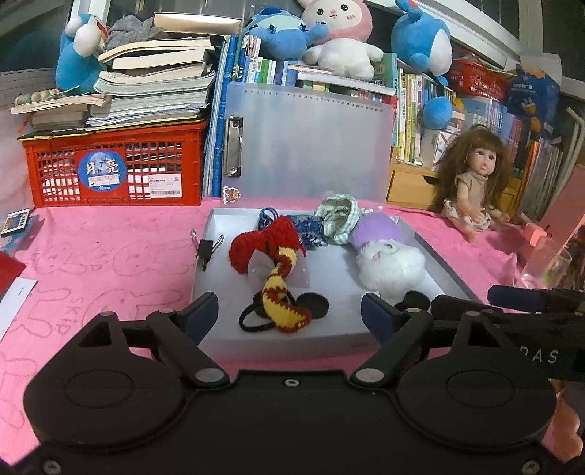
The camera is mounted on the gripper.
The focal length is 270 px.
Q: What's the distance to the red crate near x=113, y=164 from the camera position?
(a) 163.5 inches
(b) 74.7 inches
(c) 34.1 inches
(d) 15.6 inches
A: d
Q: distance from camera to the dark blue pouch near x=309, y=228?
(a) 13.9 inches
(b) 27.7 inches
A: a
Q: Find the real distance, not the image one, between the shallow grey tray near x=344, y=278 and the dark blue pouch near x=309, y=228.
(a) 1.5 inches
(b) 3.1 inches
A: b
Q: What's the z-distance of the black binder clip near x=206, y=249 from the camera?
(a) 3.4 inches
(b) 6.2 inches
(c) 11.2 inches
(d) 20.4 inches
A: c
Q: Seen from the camera, which is farther off, the spot at x=330, y=60 or the green checked cloth near x=338, y=216?
(a) the spot at x=330, y=60
(b) the green checked cloth near x=338, y=216
A: a
Q: From this vantage point, how far off is the shallow grey tray near x=344, y=278?
(a) 17.9 inches
(b) 6.3 inches
(c) 12.6 inches
(d) 8.9 inches
A: c
Q: depth check: the spot at x=365, y=246 vs the spot at x=309, y=348, which is farther
(a) the spot at x=365, y=246
(b) the spot at x=309, y=348
A: a
Q: what depth is the spot at x=71, y=277 at
(a) 5.6 inches
(b) 1.9 inches
(c) 9.7 inches
(d) 3.3 inches
A: c
